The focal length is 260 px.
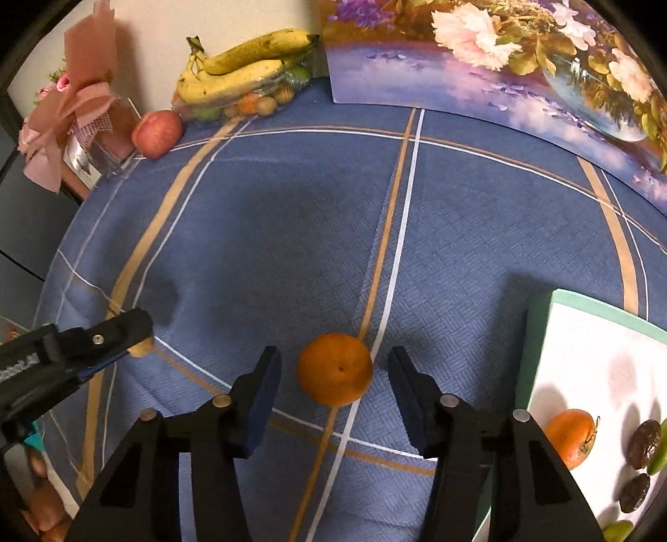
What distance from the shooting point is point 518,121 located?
16.9 centimetres

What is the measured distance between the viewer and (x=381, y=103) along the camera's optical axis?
219 mm

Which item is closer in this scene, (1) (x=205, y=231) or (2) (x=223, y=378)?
(2) (x=223, y=378)

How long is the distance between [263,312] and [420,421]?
0.110m

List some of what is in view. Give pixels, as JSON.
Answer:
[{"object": "pink wrapped bouquet", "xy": [79, 104]}, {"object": "white tray", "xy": [584, 355]}, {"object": "orange fruit", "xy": [571, 436]}]

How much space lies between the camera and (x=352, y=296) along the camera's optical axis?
0.469 feet

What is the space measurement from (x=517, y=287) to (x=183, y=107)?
1.360ft

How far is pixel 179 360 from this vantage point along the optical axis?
0.148 metres

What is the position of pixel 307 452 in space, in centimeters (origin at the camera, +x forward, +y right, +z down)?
(11.5, -1.3, 8.8)

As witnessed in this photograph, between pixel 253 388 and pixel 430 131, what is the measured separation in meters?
0.236

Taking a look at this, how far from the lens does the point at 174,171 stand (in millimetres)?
244

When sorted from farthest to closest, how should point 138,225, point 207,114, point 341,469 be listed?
point 207,114
point 138,225
point 341,469

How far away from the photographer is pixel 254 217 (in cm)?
18.1

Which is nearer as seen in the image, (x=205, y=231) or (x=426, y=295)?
(x=426, y=295)

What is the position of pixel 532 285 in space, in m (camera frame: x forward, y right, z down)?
(0.122, 0.123, -0.001)

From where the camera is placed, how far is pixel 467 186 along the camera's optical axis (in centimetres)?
15.6

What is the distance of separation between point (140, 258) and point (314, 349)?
0.204 m

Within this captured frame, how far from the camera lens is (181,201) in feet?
0.699
